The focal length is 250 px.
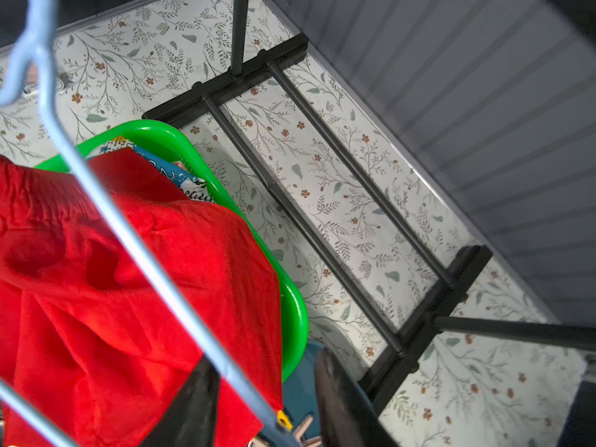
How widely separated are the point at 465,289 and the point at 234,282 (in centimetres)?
44.4

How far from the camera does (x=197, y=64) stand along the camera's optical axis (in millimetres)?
483

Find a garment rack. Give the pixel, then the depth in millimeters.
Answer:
[357, 170], 492 millimeters

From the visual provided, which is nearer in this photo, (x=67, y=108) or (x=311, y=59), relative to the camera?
(x=67, y=108)

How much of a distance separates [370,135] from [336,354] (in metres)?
0.41

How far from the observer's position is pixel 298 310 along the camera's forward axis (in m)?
0.33

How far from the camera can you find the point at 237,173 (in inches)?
17.74

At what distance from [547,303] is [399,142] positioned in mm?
443

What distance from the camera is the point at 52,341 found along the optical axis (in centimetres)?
17.0

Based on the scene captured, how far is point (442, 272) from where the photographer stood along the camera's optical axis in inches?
19.17

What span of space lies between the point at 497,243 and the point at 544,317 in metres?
0.15

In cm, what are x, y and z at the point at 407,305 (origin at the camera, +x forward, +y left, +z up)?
(48.3, -19.6, -13.8)

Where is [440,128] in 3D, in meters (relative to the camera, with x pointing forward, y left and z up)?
(0.533, -0.281, 0.178)

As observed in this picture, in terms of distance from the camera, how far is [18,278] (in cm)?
13.8

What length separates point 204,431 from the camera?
0.194 feet

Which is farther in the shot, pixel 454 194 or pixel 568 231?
pixel 454 194

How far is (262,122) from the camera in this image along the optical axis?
0.49 meters

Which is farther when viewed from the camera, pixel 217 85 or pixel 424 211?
pixel 424 211
